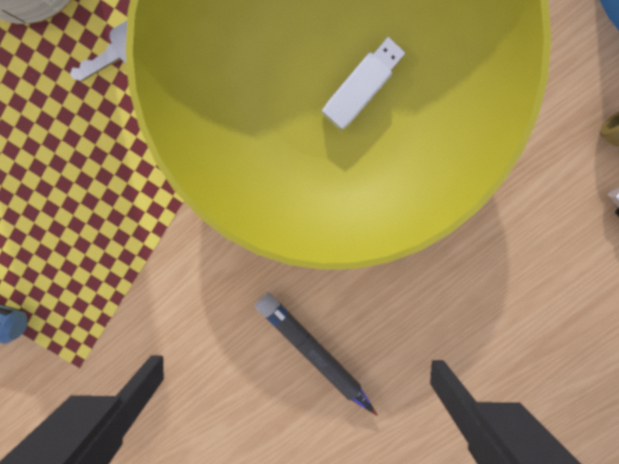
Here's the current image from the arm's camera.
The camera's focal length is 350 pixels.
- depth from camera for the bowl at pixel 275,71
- ~18.3 cm
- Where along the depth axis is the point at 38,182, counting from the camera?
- ~19.6 cm
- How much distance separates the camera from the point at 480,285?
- ~20.9 cm
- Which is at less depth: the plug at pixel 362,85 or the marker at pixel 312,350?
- The plug
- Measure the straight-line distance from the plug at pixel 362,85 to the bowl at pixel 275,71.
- ~4.7 cm
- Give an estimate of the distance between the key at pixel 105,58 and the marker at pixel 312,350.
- ~19.7 cm
